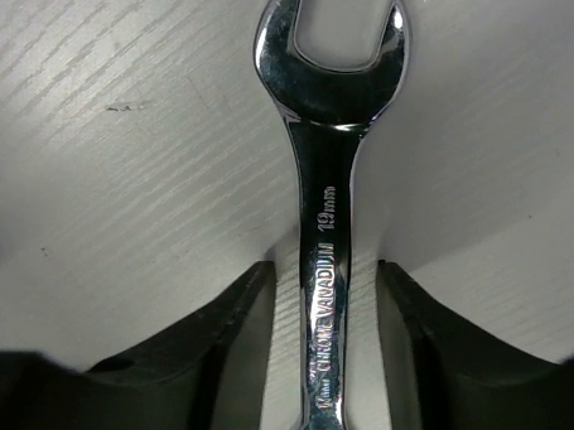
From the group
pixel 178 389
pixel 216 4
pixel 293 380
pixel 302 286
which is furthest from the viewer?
pixel 293 380

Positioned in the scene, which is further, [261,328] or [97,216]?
[97,216]

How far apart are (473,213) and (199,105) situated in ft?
0.27

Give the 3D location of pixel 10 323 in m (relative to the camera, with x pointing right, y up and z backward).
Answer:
(-0.090, -0.035, -0.168)

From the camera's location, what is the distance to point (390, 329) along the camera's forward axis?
11.4 centimetres

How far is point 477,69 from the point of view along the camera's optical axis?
12.0 centimetres

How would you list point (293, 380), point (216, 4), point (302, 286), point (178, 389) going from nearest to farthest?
point (178, 389) → point (216, 4) → point (302, 286) → point (293, 380)

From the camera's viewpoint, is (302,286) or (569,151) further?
(302,286)

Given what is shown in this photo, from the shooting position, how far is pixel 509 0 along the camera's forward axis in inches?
4.44

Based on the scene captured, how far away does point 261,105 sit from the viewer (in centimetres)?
12.9

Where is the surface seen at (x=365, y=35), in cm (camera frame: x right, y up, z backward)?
(1.9, 4.4, -11.9)

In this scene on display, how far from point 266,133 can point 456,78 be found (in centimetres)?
5.1

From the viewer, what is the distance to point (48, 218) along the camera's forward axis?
0.15m

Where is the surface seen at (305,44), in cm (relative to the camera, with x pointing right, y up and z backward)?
(0.5, 4.2, -12.1)

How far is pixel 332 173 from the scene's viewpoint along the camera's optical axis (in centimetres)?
13.2

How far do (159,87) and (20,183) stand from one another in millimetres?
51

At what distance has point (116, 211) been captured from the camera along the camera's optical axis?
5.78 inches

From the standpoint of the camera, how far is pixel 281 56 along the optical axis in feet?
0.40

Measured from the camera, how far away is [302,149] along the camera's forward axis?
130 mm

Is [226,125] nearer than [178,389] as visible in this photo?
No

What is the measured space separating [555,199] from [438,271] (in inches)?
1.53

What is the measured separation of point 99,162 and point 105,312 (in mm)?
51
